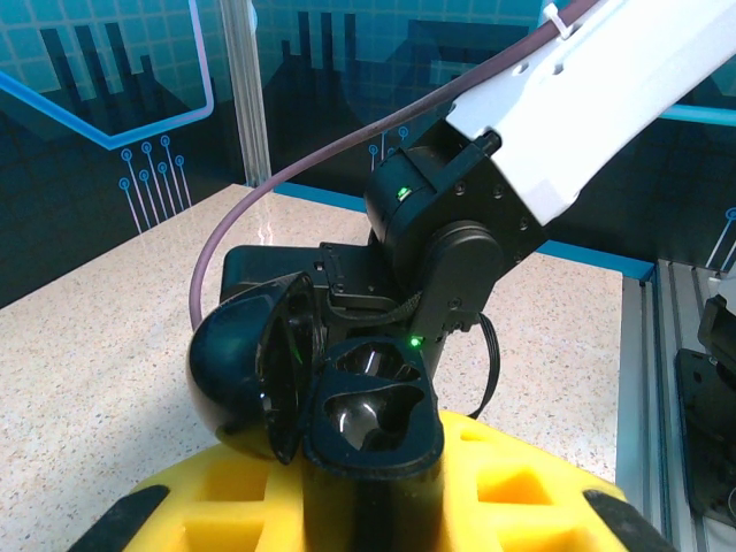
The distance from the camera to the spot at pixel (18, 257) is 57 centimeters.
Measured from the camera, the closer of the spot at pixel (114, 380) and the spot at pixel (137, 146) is the spot at pixel (114, 380).
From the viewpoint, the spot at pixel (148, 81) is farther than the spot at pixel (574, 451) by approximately 27 centimeters.
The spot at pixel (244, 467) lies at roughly 7 centimeters from the camera.
